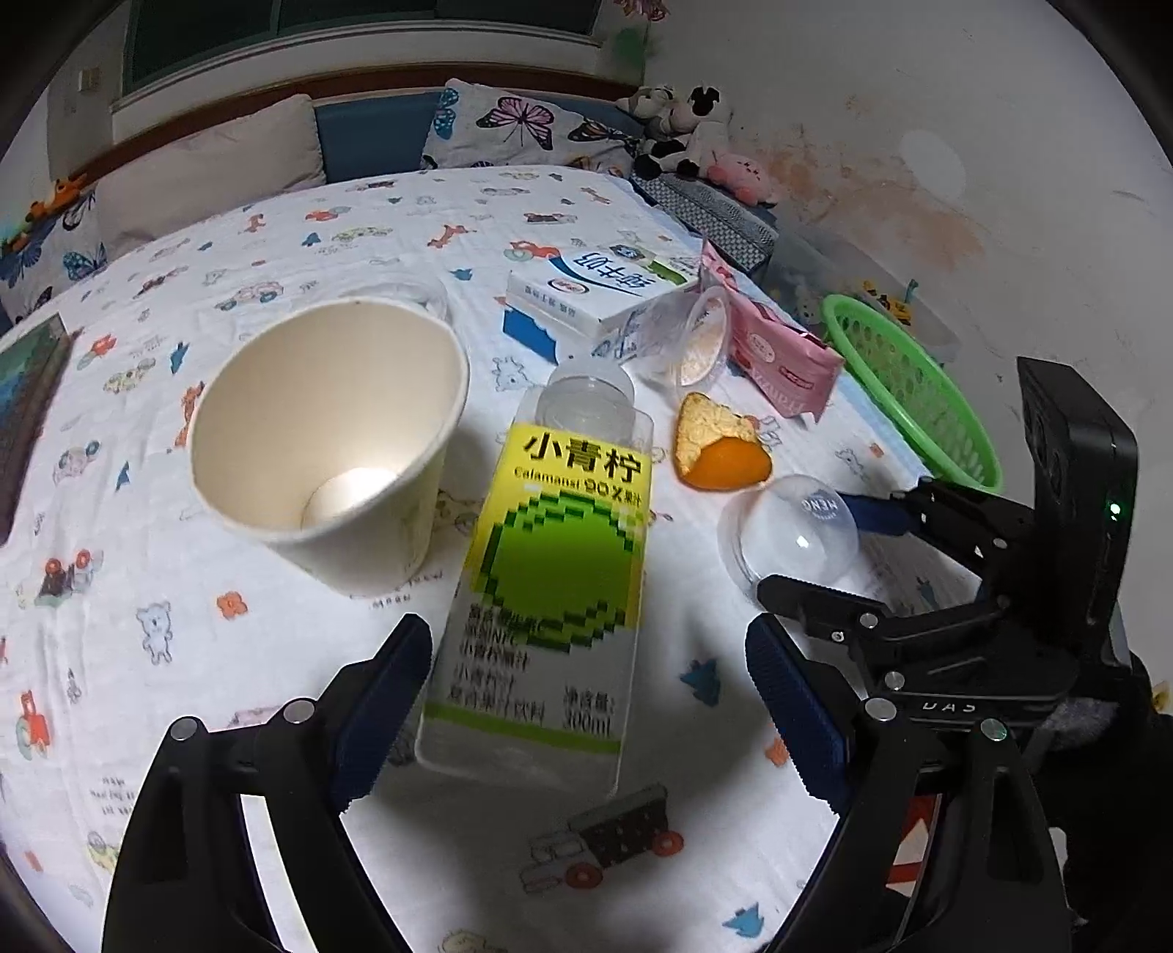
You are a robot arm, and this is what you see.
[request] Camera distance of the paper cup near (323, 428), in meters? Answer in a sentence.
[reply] From where the picture was taken, the paper cup near (323, 428) is about 0.131 m away.
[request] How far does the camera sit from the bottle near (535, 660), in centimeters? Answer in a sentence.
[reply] From where the picture was taken, the bottle near (535, 660) is about 10.8 cm away.
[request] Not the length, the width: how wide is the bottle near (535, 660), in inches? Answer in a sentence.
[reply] The bottle near (535, 660) measures 1.9 in across.
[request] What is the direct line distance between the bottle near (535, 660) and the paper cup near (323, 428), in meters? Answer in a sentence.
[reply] The distance of the bottle near (535, 660) from the paper cup near (323, 428) is about 0.100 m.
